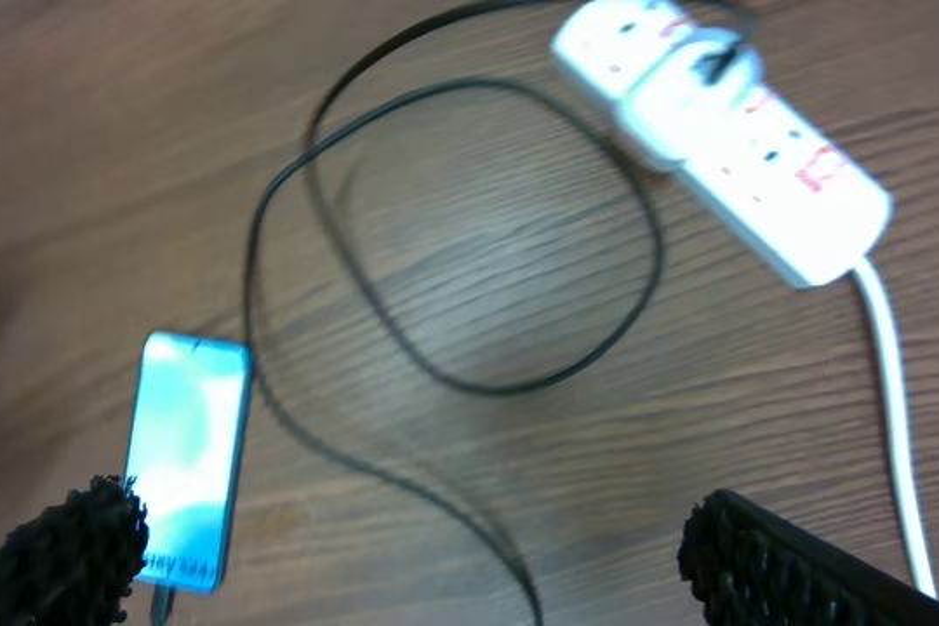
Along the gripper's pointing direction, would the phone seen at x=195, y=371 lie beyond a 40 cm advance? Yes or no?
no
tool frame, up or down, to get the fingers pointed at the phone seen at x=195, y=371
down
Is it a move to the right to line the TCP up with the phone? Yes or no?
no
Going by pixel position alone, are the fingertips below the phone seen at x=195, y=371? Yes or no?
yes
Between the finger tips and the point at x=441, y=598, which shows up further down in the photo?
the point at x=441, y=598
